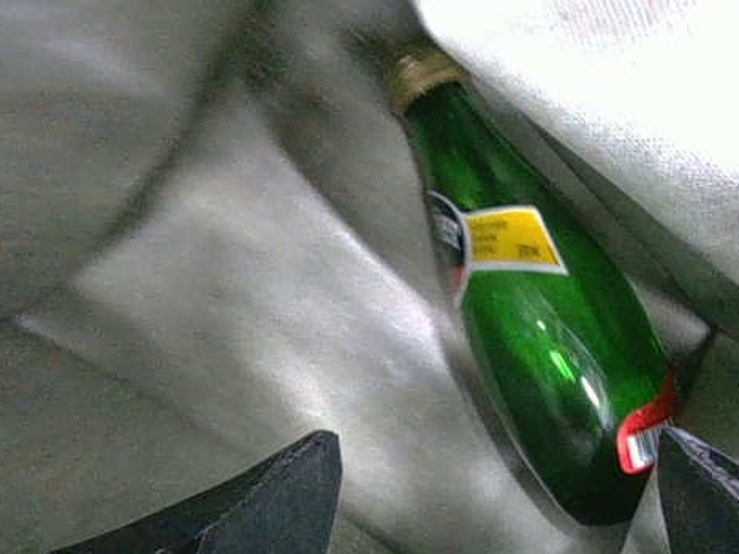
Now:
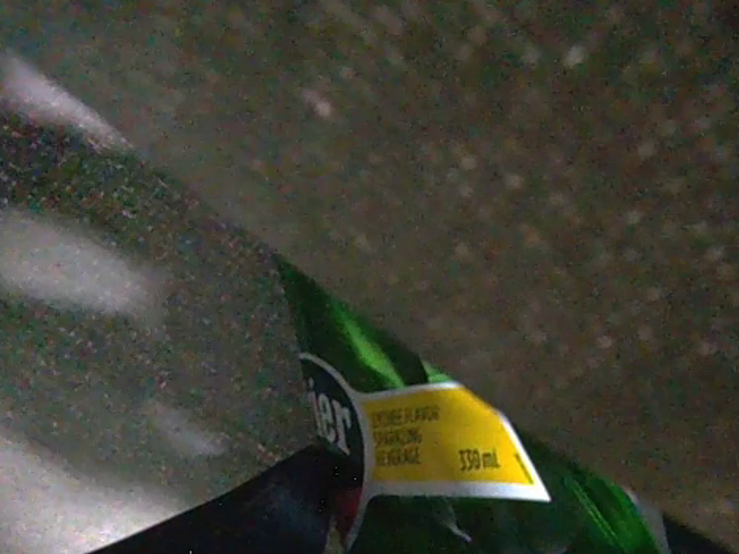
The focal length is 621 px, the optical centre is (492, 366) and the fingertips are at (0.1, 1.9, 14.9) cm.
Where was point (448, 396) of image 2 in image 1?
[513, 215]
